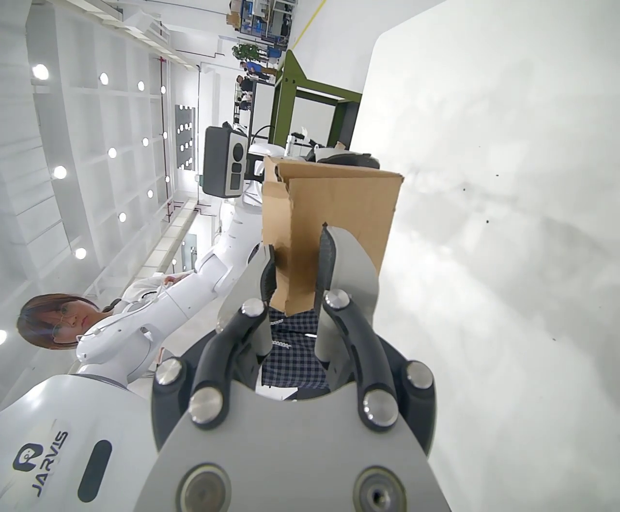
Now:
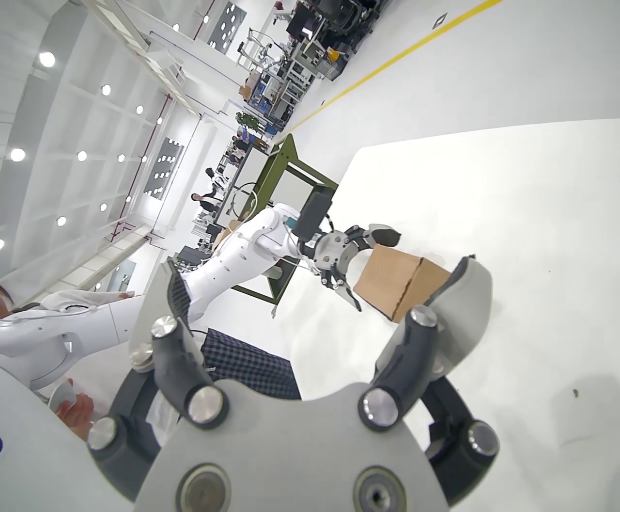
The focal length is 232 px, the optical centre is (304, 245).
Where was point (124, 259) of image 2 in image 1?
[185, 233]
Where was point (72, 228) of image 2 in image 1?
[133, 220]
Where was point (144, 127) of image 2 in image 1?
[152, 102]
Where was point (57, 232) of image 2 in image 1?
[123, 227]
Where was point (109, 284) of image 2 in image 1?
[182, 258]
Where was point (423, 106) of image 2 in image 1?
out of view
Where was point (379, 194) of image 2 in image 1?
[416, 92]
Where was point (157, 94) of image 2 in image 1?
[150, 62]
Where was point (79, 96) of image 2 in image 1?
[83, 95]
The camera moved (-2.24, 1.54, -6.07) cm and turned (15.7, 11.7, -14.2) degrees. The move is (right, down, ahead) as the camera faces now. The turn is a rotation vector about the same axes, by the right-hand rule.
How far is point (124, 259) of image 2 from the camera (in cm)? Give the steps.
Same point in image 1: (185, 233)
Lens distortion: small
With the camera's turn undone = (185, 233) rotated by (-15.7, -11.7, 14.2) degrees = (116, 260)
Parallax in x = 116 - 124 = -8 px, too small to triangulate
Depth by eye ≈ 510.2 cm
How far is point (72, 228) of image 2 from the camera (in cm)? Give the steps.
Same point in image 1: (133, 220)
Lens distortion: too large to triangulate
Depth by eye ≈ 435.6 cm
